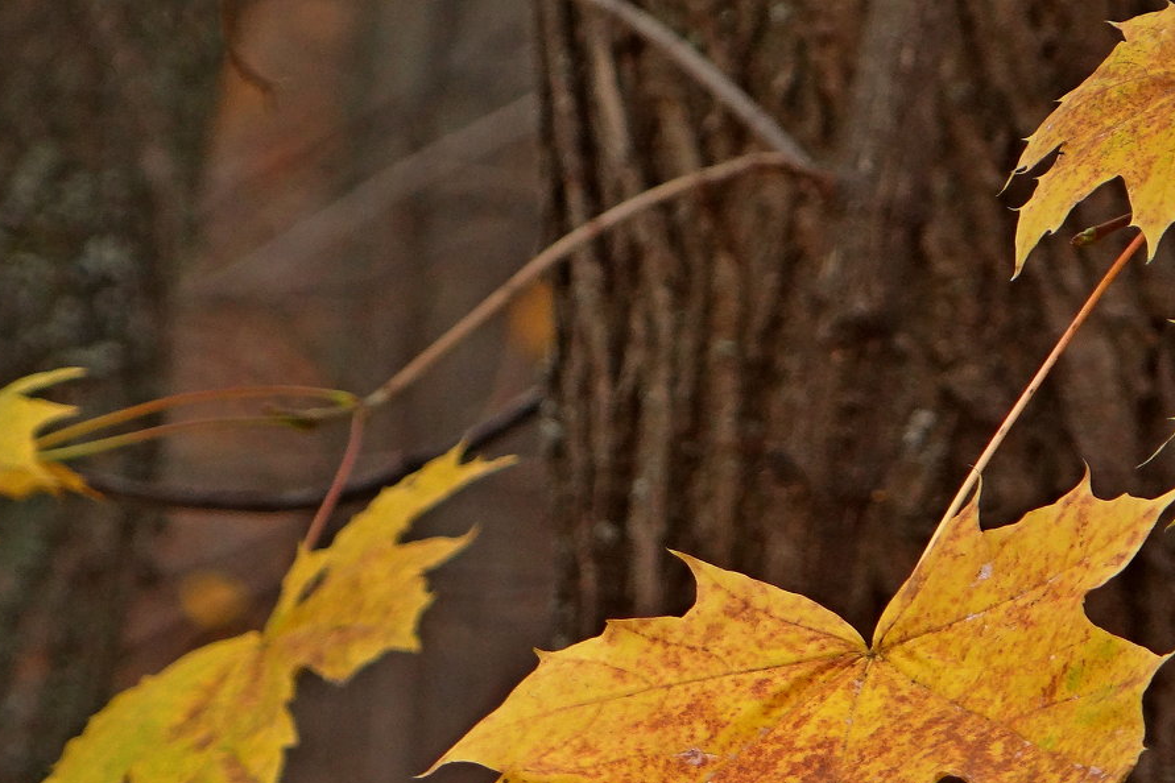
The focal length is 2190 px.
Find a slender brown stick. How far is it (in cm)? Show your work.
Position in the image: (314, 496)
Edge pixels: (92, 489), (533, 419)
Apparent size = sqrt((533 - 92)**2 + (489 - 419)**2) = 447 px
Actual size ~ 8.0 cm
Distance = focal length * actual size / apparent size = 2190 * 8.0 / 447 = 39.2 cm
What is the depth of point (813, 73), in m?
0.35
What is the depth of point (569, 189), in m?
0.38
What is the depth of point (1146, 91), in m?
0.26
